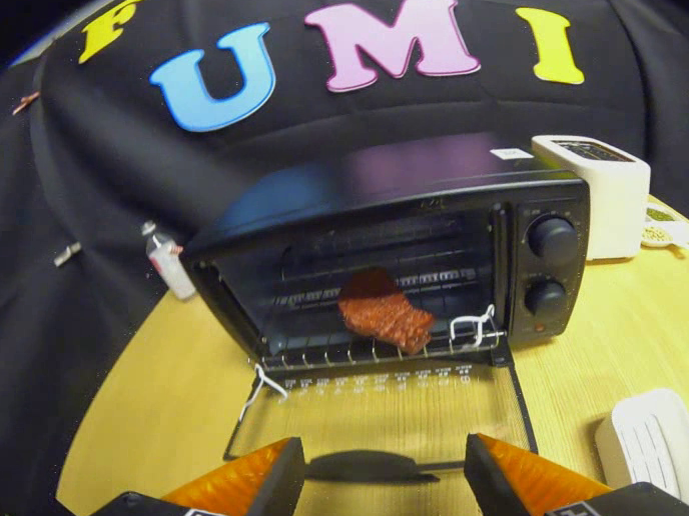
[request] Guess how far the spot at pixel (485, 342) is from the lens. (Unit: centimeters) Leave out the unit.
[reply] 24.1
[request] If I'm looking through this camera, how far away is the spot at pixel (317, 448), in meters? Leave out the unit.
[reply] 0.245
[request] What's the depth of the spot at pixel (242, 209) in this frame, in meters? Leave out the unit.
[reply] 0.312
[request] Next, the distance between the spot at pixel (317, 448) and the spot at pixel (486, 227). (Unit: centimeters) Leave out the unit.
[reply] 25.9
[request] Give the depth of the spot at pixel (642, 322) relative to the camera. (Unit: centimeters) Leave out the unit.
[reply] 23.8
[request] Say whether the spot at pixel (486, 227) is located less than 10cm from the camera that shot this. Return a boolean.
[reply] False
